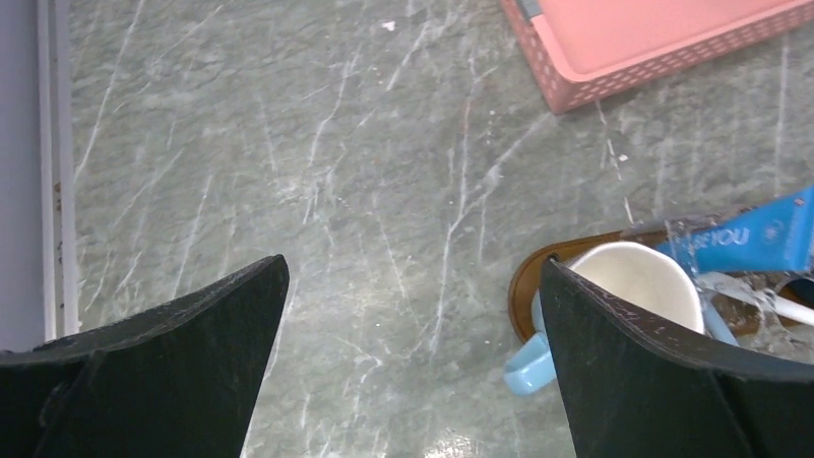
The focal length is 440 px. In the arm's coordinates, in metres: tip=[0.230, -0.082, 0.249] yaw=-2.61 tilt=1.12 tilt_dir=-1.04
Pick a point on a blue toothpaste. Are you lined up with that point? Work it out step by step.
Blue toothpaste: pixel (761, 242)
Going straight down, the gripper lands at: (423, 299)
Offset right in the image ≈ 0.185 m
Offset up in the image ≈ 0.026 m
Image right, in the arm's axes = (cos(yaw), sin(yaw)) = (cos(-2.61), sin(-2.61)) = (-0.862, -0.507)
Image up, in the arm's axes = (-sin(yaw), cos(yaw)) = (0.507, -0.862)
Move = offset right × image right + offset up × image up = 0.185 × (-0.862, -0.507) + 0.026 × (0.507, -0.862) = (-0.146, -0.116) m
Goal = tip + move = (0.230, -0.082) + (-0.146, -0.116) = (0.084, -0.198) m
Distance to move = √((-0.146)² + (-0.116)²) = 0.186 m
Lined up (within 0.02 m)? 0.186 ≥ 0.02, so no
